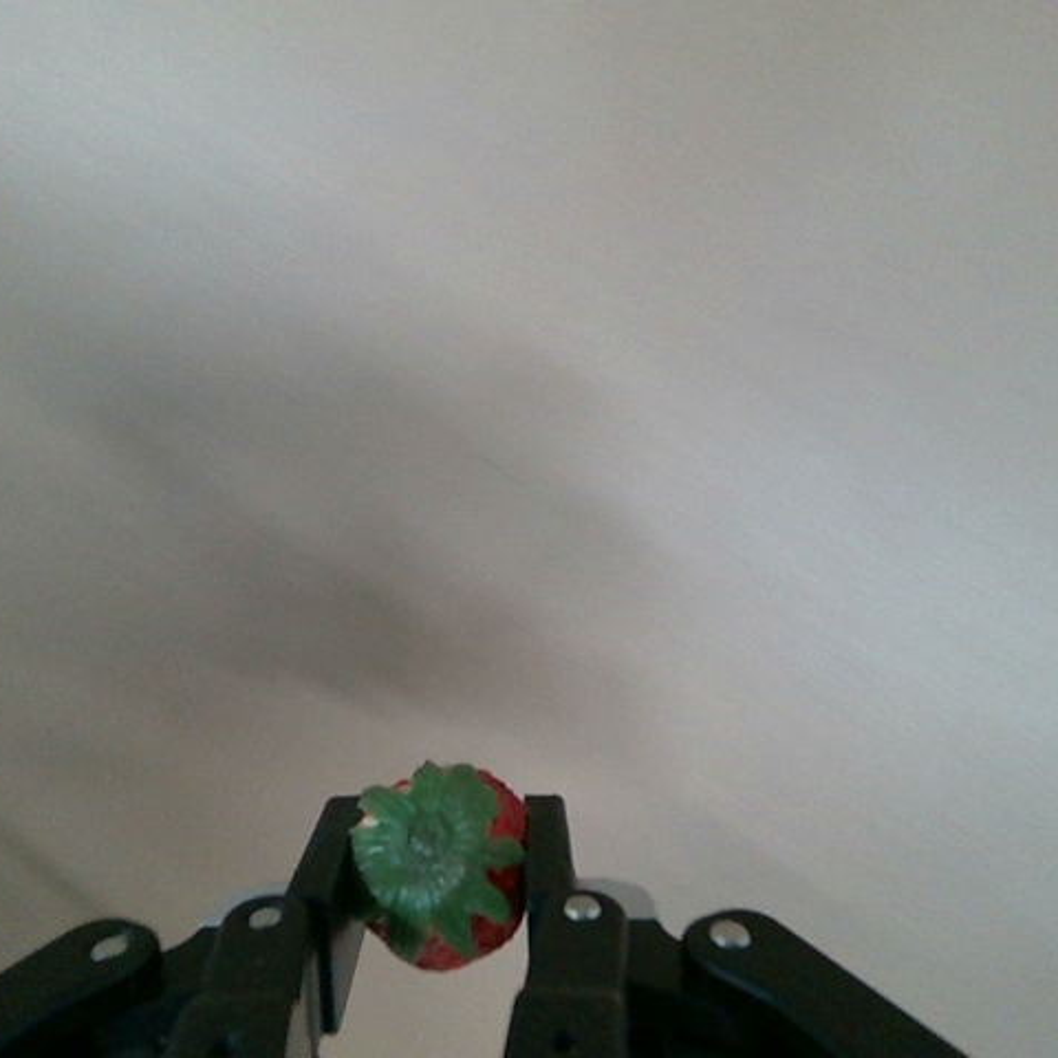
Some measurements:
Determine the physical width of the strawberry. Close to 2.6 centimetres.
